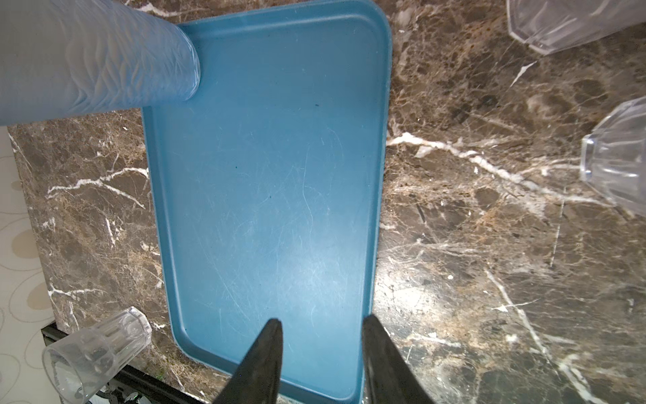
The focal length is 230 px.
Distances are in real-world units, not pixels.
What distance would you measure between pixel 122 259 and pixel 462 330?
456mm

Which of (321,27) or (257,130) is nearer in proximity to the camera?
(321,27)

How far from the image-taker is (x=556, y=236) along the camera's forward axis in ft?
0.555

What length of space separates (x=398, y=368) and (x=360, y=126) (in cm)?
16.5

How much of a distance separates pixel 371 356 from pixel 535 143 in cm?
18.4

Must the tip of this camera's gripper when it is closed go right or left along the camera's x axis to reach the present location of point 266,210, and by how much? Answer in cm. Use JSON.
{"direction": "left", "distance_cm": 5.8}

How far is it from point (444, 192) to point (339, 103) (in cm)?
11.2

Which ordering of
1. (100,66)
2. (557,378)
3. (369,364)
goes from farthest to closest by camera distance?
(557,378) → (100,66) → (369,364)

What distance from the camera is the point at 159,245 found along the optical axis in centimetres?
29.1

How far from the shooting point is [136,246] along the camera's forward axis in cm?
32.9

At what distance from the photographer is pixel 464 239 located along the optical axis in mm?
189

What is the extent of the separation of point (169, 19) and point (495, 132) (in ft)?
1.071

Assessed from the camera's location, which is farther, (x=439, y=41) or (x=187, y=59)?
(x=187, y=59)

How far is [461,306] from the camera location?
201mm

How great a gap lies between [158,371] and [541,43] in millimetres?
600

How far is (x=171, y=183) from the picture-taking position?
0.901 ft

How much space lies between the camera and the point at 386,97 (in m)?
0.174

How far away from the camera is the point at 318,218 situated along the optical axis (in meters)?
0.221

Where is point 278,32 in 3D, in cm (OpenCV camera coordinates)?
(-3.9, -13.8, 19.9)

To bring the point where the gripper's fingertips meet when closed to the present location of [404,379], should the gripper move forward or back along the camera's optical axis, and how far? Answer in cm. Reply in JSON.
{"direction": "back", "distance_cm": 3.2}

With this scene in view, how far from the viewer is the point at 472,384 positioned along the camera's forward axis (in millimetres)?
211

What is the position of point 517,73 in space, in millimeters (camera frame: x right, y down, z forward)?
(136, -83, 158)

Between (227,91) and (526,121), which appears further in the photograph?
(227,91)

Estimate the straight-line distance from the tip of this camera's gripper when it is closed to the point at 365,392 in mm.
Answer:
220

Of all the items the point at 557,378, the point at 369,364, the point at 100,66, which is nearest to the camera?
the point at 369,364

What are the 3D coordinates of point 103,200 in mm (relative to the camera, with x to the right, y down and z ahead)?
(-323, 0, 332)

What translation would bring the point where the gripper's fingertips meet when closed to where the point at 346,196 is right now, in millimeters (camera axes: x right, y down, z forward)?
(23, -53, 114)
